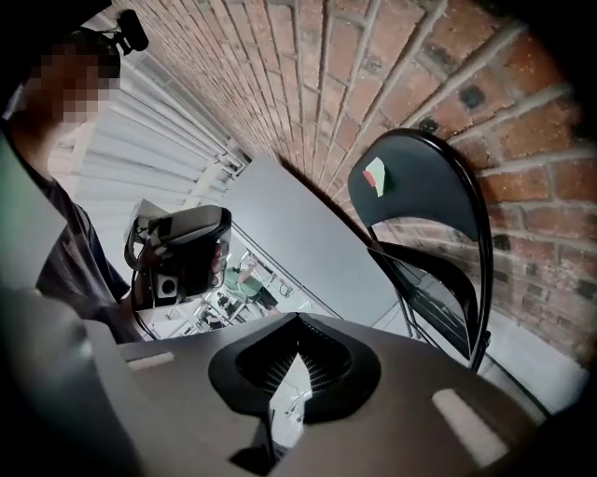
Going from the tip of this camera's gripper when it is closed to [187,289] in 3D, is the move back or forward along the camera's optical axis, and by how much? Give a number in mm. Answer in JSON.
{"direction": "forward", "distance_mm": 48}

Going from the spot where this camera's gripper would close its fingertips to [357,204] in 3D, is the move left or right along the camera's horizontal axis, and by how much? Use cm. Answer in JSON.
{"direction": "right", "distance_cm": 21.6}

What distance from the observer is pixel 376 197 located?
1.133 ft

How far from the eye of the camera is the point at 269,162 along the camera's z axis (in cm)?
83.1

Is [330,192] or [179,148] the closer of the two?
[330,192]

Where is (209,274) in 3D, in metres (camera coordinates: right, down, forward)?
(-0.112, 0.038, 0.158)

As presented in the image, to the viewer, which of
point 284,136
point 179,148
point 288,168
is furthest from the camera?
point 179,148

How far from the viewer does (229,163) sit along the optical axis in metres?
1.995

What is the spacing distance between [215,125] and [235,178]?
1252 mm

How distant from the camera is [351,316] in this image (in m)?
0.947

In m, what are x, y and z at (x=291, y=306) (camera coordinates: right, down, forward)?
(-0.147, 1.309, 2.837)

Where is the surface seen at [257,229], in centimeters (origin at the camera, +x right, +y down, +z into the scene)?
(-26.3, -9.4, 89.3)

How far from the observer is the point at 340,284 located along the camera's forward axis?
3.009ft

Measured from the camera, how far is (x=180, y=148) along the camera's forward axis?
135.8 cm

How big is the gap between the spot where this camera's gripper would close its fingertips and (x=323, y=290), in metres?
0.880

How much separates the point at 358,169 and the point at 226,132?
217.3cm

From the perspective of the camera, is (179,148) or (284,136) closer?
(284,136)

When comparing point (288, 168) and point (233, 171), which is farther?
point (233, 171)

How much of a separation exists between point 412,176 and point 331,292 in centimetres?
86.1

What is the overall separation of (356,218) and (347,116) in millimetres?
635

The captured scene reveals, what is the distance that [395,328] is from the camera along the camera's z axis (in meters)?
0.782

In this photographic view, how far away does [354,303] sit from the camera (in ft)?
3.056

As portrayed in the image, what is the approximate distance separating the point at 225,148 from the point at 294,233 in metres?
1.737

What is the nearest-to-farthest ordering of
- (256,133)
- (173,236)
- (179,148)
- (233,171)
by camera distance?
(173,236), (256,133), (179,148), (233,171)

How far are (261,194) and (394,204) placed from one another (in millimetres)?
765

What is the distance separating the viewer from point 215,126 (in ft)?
4.286

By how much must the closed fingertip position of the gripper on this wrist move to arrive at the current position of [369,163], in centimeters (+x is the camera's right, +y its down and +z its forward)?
(16.5, -23.2, 16.2)
